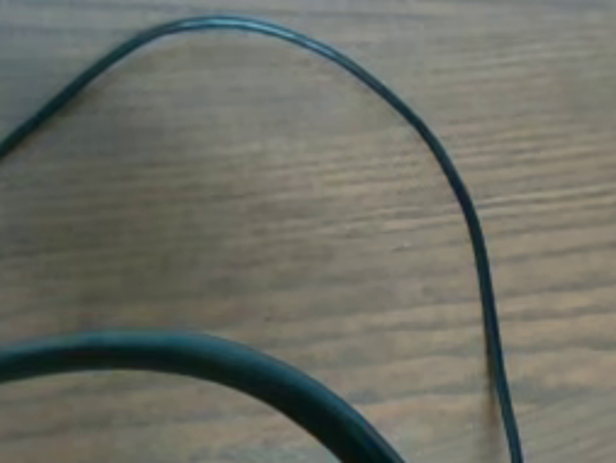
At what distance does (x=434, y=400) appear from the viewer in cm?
30.4

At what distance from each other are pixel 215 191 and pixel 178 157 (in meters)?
0.02

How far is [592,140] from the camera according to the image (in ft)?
1.20

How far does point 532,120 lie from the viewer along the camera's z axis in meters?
0.36

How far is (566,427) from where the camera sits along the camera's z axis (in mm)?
306

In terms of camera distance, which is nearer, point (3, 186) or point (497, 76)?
point (3, 186)

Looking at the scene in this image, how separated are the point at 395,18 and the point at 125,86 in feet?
0.41

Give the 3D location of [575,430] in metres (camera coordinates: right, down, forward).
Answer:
(0.108, 0.081, 0.306)

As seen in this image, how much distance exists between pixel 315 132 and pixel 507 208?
0.295ft

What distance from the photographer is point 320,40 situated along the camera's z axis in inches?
14.36

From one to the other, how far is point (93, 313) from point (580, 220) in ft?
0.68

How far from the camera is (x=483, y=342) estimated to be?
317mm

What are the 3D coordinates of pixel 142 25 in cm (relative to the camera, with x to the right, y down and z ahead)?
(-6.7, -8.6, 35.4)

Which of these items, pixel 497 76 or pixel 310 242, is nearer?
pixel 310 242

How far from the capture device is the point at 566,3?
1.307ft

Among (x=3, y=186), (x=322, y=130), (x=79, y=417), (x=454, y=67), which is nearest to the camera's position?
(x=79, y=417)

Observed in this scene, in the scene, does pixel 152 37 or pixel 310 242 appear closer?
pixel 310 242

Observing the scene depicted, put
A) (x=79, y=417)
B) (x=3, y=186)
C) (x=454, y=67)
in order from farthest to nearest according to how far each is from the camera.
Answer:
(x=454, y=67), (x=3, y=186), (x=79, y=417)

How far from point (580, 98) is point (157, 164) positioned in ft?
0.66

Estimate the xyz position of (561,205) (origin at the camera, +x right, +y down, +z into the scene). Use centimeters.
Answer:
(11.5, -1.2, 34.8)

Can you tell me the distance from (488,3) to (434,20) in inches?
1.30

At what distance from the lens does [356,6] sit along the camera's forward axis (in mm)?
376

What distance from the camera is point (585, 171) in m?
0.36
